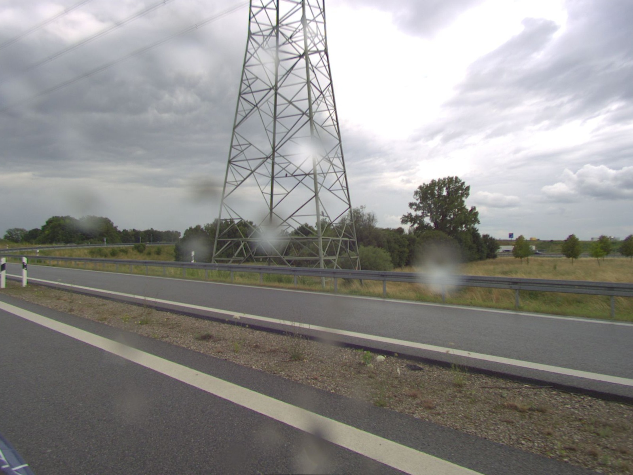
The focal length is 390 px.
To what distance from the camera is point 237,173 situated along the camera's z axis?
107 ft

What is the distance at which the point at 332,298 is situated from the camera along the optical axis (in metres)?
12.0

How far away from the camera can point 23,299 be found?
434 inches

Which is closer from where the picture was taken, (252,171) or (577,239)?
(252,171)

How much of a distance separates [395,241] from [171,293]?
230 feet

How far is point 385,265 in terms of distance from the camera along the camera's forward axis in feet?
172

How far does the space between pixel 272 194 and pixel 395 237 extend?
44780 millimetres

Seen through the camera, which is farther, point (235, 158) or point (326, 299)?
point (235, 158)

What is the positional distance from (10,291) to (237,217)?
64.1 feet

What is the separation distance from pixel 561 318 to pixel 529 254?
7436cm

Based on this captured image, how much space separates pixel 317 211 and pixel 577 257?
220 feet

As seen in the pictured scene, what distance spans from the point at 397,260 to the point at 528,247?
2469 centimetres

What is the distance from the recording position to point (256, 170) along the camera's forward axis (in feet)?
105

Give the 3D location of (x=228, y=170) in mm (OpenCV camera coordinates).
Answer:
(-7412, -5509, 32973)

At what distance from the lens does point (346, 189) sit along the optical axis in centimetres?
3724

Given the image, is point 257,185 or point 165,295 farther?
point 257,185

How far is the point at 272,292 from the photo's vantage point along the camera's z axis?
13.9 metres

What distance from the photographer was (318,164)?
30952 millimetres

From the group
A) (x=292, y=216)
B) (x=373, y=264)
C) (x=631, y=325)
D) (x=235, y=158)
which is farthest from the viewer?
(x=373, y=264)

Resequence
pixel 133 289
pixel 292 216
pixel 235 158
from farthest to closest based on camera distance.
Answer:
pixel 235 158, pixel 292 216, pixel 133 289

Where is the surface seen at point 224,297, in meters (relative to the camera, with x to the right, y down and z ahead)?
(-2.80, 1.75, 11.92)

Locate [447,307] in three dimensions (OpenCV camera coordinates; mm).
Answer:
(3451, 1803, 10577)

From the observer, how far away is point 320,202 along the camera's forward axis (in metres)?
30.1
